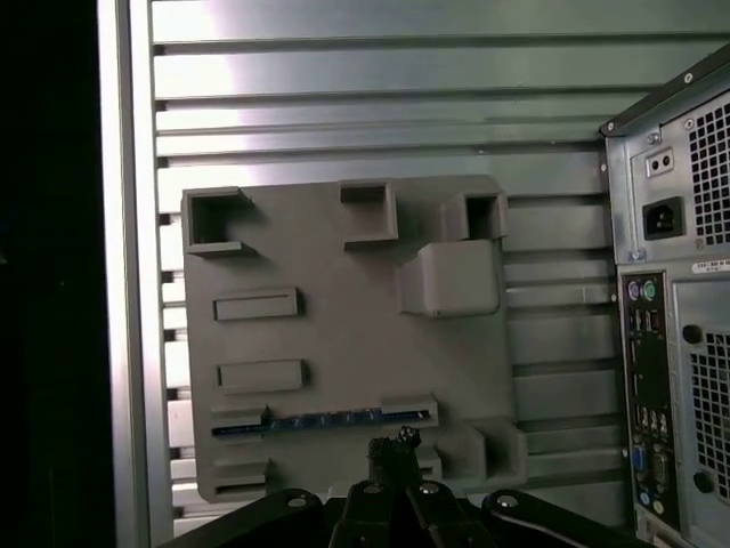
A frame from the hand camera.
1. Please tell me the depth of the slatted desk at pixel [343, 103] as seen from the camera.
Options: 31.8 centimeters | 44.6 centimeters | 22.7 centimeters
31.8 centimeters
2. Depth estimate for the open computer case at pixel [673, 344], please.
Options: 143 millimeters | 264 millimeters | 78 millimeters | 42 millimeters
264 millimeters
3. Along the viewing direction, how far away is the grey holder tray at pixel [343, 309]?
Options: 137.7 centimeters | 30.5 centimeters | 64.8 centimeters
30.5 centimeters
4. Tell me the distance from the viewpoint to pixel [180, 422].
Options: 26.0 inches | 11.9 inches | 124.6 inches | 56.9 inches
11.9 inches
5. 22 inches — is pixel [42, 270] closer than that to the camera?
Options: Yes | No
No
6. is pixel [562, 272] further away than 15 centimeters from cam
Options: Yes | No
Yes
